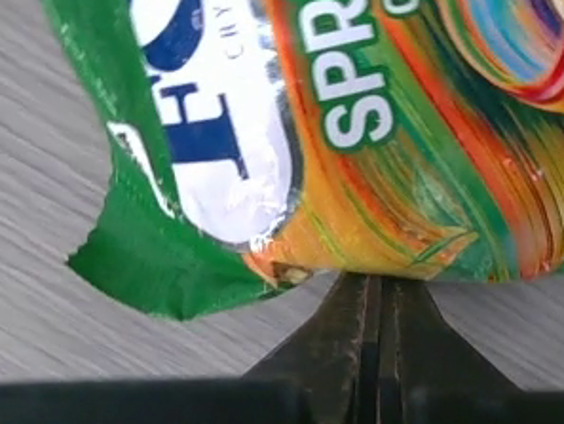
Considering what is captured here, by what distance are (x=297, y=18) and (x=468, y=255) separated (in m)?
0.045

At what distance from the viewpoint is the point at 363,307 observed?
11.3 centimetres

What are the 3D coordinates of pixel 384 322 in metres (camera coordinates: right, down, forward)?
(0.015, 0.016, 0.108)

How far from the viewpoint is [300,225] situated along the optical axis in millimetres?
117

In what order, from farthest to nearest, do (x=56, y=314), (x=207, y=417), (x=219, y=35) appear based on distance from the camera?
(x=56, y=314)
(x=219, y=35)
(x=207, y=417)

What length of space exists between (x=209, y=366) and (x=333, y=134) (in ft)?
0.258

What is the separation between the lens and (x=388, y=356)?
94 millimetres

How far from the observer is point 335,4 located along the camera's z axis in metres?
0.102

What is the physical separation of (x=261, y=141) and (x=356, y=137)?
0.046 ft

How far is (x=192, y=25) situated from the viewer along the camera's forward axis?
107mm

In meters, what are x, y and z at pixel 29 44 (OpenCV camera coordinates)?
(-0.050, -0.033, 0.156)

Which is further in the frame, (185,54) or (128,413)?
(185,54)

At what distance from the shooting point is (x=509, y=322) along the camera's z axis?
146 mm

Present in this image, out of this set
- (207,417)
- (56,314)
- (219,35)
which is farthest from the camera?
(56,314)

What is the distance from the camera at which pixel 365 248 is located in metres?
0.116

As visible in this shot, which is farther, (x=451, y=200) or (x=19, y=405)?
(x=451, y=200)

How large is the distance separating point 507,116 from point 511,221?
0.66 inches

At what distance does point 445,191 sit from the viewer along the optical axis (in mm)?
110

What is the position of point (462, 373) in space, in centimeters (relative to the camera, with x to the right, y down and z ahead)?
(2.1, 1.9, 8.6)

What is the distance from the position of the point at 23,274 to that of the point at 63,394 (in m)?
0.146

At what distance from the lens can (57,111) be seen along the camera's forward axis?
15.9 cm
